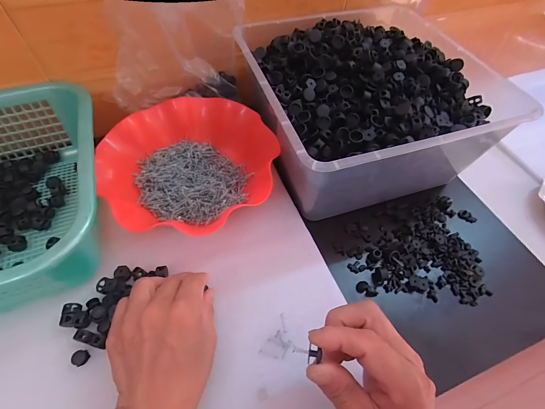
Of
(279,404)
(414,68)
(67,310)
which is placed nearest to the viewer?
(279,404)

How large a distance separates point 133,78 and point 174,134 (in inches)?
3.60

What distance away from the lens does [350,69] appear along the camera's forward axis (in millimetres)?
374

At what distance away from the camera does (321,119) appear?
1.153 ft

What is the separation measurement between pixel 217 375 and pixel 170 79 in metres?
0.378

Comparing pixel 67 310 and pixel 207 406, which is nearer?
pixel 207 406

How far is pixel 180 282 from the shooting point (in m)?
0.280

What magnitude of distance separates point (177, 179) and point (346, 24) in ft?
1.051

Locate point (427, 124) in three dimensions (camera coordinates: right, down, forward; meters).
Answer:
(0.174, -0.090, 0.328)

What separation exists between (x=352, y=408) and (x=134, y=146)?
0.396m

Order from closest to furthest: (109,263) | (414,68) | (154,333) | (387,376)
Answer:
(387,376)
(154,333)
(109,263)
(414,68)

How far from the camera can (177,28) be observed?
0.363 m

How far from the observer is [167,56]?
38.4 cm

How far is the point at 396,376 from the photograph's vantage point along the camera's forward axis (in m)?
0.190

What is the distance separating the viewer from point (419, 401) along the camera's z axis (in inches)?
7.28

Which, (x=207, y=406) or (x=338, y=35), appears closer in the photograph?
(x=207, y=406)

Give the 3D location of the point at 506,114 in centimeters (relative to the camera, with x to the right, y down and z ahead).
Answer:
(28.5, -11.0, 35.6)

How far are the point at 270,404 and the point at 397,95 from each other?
352 millimetres

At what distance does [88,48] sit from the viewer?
0.398 meters

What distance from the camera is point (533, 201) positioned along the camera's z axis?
1.785ft

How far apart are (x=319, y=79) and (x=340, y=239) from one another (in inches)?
8.30

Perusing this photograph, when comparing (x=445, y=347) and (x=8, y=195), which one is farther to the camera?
(x=8, y=195)

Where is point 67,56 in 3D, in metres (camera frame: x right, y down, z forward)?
(-0.274, -0.198, 0.397)
